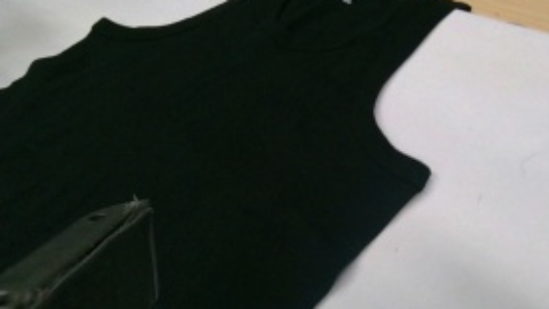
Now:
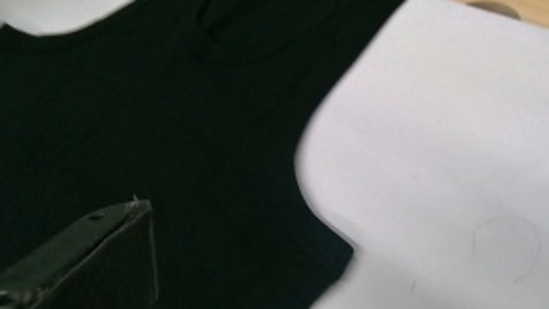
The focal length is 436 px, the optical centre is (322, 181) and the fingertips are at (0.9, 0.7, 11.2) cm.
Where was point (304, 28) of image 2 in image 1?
[367, 30]
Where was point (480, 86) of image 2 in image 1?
[514, 71]
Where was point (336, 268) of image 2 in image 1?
[418, 184]
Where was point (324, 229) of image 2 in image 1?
[405, 159]
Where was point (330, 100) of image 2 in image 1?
[396, 77]
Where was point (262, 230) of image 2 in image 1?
[354, 159]
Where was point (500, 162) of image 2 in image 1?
[536, 120]
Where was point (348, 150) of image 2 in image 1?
[415, 110]
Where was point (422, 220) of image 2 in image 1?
[481, 155]
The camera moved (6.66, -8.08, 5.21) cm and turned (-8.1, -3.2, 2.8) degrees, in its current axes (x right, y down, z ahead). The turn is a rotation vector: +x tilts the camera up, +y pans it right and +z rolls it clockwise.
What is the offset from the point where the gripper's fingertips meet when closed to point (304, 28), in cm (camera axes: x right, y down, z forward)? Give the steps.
Same point in image 1: (367, 30)
Lens distortion: small
Without the rotation = (367, 30) rotated by (8.1, 3.2, -2.8) degrees = (386, -47)
Shift in x = 386 - 304 = 82 px
Pixels from centre = 386 - 322 = 64 px
Depth = (focal length * move right - pixels from centre * move ahead) / shift = (436 * 6.66 - 64 * 5.21) / 82 = (2903.76 - 333.44) / 82 = 2570.32 / 82 = 31.3 cm
Right of the camera = (x - centre x) * depth / focal length = (304 - 322) * 31.3 / 436 = -1.3 cm
Down from the camera = (y - centre y) * depth / focal length = (28 - 181) * 31.3 / 436 = -11.0 cm
From the fingertips = (right, down, depth) - fingertips = (-1.3, -11.0, 31.3) - (0.9, 0.7, 11.2) = (-2.2, -11.7, 20.1) cm
Between the fingers? no
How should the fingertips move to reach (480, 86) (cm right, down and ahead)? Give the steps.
Same point in image 1: (514, 71)
Lens distortion: small
Without the rotation = (514, 71) rotated by (8.1, 3.2, -2.8) degrees = (547, -12)
Shift in y = -12 - 86 = -98 px
Pixels from centre = -12 - 181 = -193 px
Depth = (focal length * move down - pixels from centre * move ahead) / shift = (436 * (-8.08) - (-193) * 5.21) / (-98) = (-3522.88 - (-1005.53)) / (-98) = -2517.35 / (-98) = 25.7 cm
Right of the camera = (x - centre x) * depth / focal length = (480 - 322) * 25.7 / 436 = 9.3 cm
Down from the camera = (y - centre y) * depth / focal length = (86 - 181) * 25.7 / 436 = -5.6 cm
From the fingertips = (right, down, depth) - fingertips = (9.3, -5.6, 25.7) - (0.9, 0.7, 11.2) = (8.4, -6.3, 14.5) cm
Between the fingers? no
